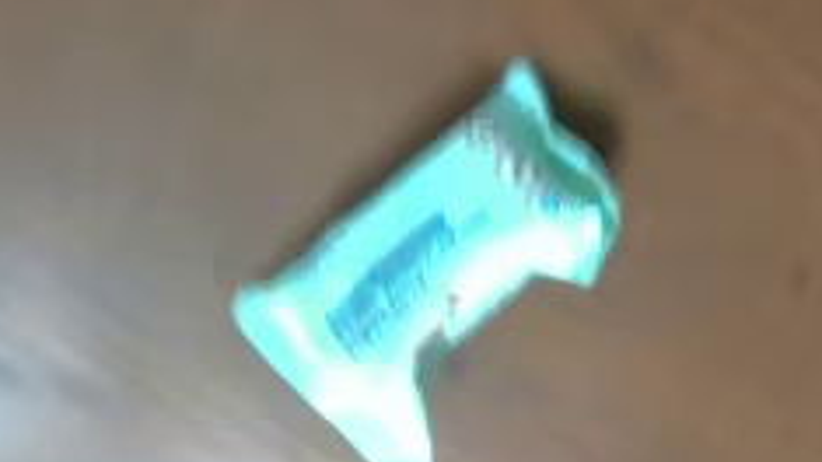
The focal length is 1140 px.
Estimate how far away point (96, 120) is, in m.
0.379
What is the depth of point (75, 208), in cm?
37.9
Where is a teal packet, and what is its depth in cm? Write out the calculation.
Position in the image: (494, 218)
Endpoints: (313, 405), (601, 166)
Size in the image = √((601 − 313)² + (405 − 166)²) = 374 px
True size ≈ 11.7 cm
Distance from the camera = focal length × true size / size in the image = 1140 × 11.7 / 374 = 35.7 cm
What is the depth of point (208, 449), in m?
0.386
